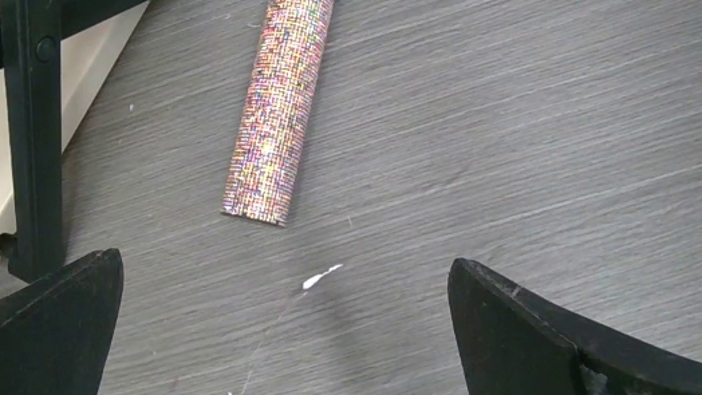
The Euclidean distance from the gripper fingertips to the thin speckled tube is 22 cm.
The left/right displacement of the black shelf leg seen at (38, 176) relative to the tool tip is 13 cm to the left.
